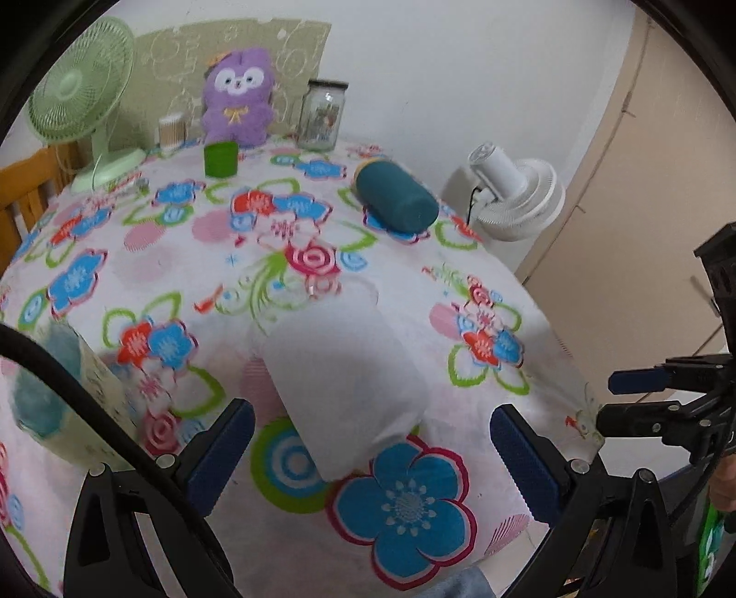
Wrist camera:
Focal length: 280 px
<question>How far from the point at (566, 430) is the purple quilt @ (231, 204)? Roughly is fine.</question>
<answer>I can't see the purple quilt here.</answer>
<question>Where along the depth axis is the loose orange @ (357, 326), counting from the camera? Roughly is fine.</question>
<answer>I can't find the loose orange in this picture.</answer>
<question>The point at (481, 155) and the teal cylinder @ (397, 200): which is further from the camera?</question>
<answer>Probably the point at (481, 155).</answer>
